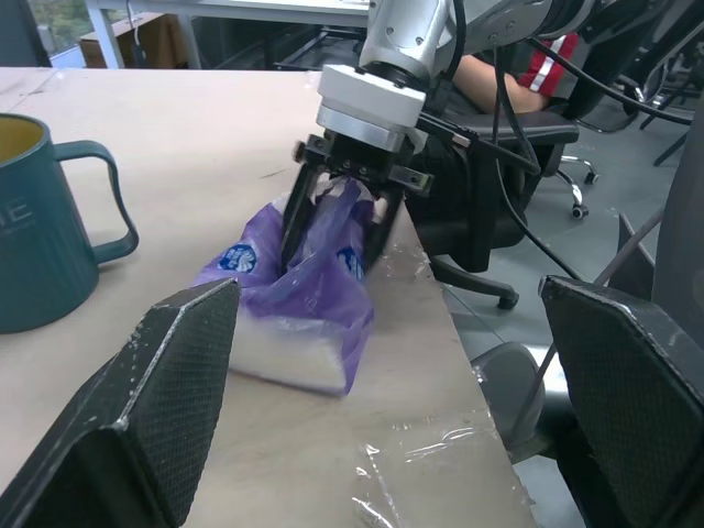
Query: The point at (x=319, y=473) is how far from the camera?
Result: 17.5 cm
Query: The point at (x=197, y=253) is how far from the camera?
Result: 27.7 cm
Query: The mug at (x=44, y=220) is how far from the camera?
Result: 21.1 cm
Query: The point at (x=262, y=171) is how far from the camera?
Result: 36.4 cm
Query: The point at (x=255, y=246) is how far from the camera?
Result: 23.2 cm
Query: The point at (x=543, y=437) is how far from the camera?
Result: 33.5 cm
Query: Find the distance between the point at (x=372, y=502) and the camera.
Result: 16.8 cm
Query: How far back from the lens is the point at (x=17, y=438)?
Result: 17.8 cm
